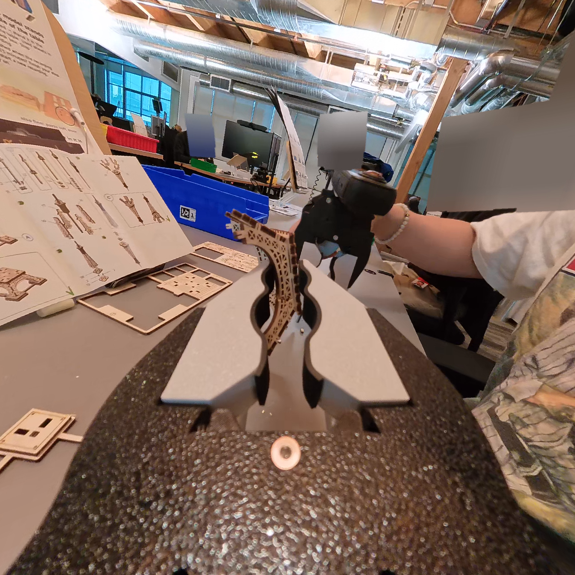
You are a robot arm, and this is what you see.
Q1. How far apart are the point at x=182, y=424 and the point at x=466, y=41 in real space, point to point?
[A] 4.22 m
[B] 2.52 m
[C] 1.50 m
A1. A

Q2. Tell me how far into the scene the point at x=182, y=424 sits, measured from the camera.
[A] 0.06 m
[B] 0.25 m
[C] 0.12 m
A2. A

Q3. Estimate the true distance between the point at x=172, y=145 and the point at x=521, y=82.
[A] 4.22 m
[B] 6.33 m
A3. A

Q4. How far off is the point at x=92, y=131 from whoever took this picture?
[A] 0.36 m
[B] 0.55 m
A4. A

